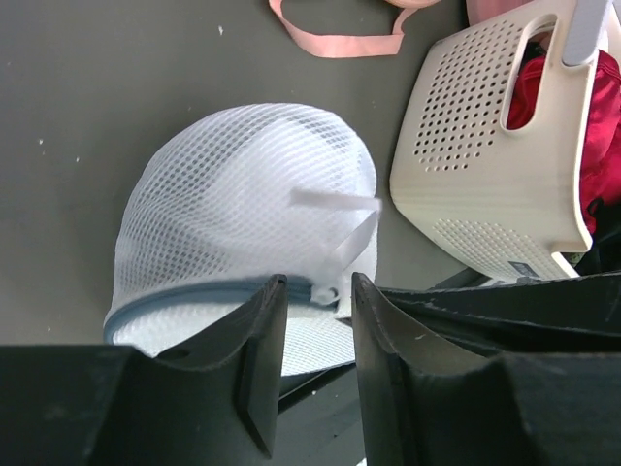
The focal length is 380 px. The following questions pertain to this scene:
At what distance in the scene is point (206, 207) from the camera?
0.187 meters

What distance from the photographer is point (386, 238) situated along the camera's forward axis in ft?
1.461

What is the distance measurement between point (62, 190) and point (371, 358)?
0.242 meters

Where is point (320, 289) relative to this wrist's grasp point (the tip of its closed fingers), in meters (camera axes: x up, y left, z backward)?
(-0.004, -0.001, -0.007)

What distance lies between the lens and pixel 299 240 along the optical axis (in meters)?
0.180

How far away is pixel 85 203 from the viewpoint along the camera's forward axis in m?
0.248

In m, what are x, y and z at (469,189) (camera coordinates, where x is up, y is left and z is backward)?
(0.041, -0.145, -0.356)

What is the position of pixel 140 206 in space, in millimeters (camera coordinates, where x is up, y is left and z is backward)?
(15, 94, -203)

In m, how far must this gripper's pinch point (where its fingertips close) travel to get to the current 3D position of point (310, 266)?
0.019

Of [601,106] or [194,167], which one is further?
[601,106]

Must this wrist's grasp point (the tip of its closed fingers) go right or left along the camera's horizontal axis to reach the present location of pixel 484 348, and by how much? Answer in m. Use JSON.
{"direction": "right", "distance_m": 0.064}

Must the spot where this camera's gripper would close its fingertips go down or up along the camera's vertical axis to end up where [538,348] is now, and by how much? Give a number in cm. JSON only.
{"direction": "down", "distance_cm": 2.2}

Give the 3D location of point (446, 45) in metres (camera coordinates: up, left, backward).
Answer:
(0.219, -0.153, -0.437)

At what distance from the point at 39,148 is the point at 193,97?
4.30 inches

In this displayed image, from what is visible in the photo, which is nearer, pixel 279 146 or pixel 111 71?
pixel 279 146

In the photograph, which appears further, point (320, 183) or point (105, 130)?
point (105, 130)

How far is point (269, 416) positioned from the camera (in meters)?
0.097

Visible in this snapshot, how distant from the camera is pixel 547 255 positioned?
379mm

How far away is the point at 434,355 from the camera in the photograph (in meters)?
0.073

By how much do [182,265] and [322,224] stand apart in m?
0.069

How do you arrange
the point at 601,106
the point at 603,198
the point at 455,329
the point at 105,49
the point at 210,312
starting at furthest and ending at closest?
the point at 603,198 > the point at 601,106 > the point at 105,49 > the point at 210,312 > the point at 455,329

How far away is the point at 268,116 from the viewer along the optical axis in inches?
8.00

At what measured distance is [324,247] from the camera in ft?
0.584

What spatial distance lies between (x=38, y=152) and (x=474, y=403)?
0.908ft

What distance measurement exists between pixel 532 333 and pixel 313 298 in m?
0.082

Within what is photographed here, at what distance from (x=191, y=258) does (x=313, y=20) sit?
279 millimetres

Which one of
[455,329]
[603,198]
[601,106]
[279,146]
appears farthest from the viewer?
[603,198]
